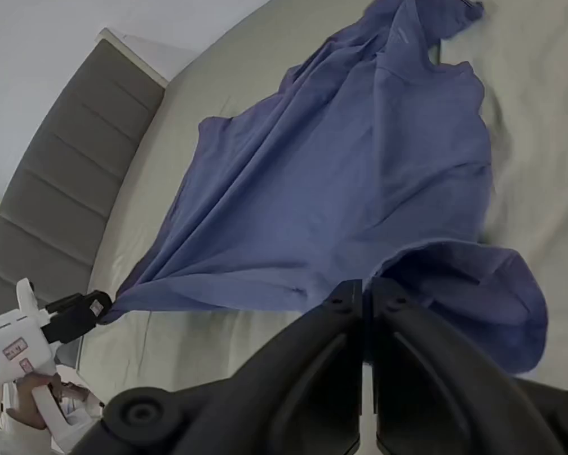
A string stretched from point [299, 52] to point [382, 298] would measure 58.0 cm.
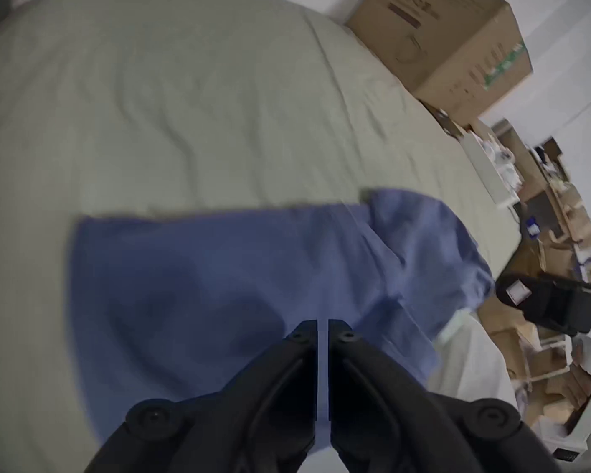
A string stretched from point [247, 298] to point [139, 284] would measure 7.4 cm.
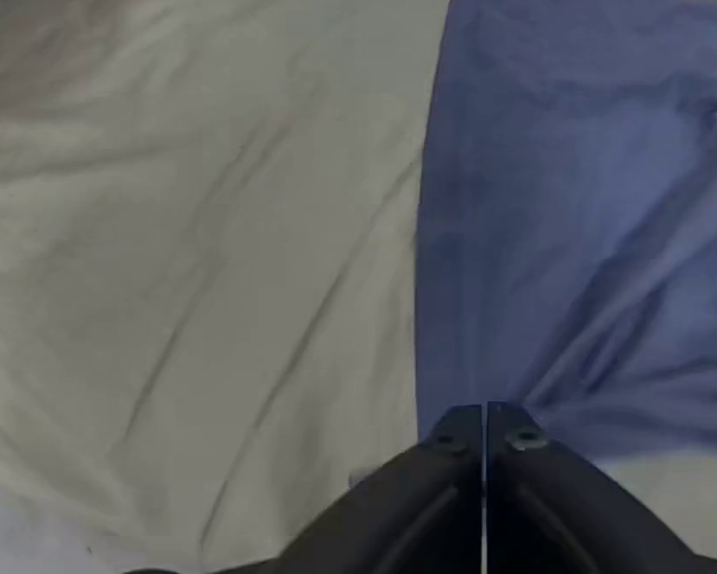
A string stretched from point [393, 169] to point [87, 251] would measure 16.5 cm.
